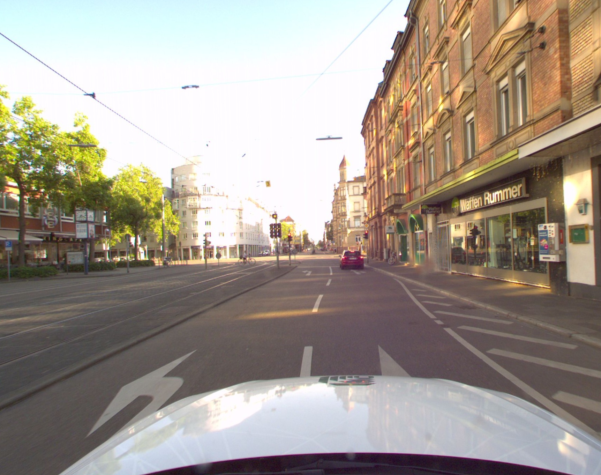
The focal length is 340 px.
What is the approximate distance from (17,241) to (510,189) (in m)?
36.3

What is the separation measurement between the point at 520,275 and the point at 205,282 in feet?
46.0

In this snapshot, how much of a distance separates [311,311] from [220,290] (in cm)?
579

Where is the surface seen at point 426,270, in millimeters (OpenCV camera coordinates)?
(7574, 1930, 19193)

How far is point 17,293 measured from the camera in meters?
19.2

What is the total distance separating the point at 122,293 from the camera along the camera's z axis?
1423cm

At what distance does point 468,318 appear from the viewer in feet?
22.1

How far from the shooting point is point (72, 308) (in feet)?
34.4

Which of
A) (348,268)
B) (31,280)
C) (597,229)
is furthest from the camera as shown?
(31,280)

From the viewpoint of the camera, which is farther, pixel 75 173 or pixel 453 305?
pixel 75 173

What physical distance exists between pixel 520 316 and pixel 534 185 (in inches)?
194

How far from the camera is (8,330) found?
767 centimetres

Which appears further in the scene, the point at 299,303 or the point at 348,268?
the point at 348,268

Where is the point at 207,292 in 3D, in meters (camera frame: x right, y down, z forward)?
(-3.18, 1.96, 12.47)

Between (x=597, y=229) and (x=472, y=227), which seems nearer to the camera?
(x=597, y=229)

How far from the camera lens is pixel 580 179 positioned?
7.65m

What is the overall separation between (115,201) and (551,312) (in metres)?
45.7

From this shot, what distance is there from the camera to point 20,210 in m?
34.2

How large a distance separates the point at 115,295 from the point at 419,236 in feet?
56.2

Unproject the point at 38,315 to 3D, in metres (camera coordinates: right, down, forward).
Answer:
(-6.59, 1.99, 9.54)

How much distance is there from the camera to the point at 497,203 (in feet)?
36.9

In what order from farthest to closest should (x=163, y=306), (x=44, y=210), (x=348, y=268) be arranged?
(x=44, y=210), (x=348, y=268), (x=163, y=306)

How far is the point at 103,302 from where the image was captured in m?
11.4
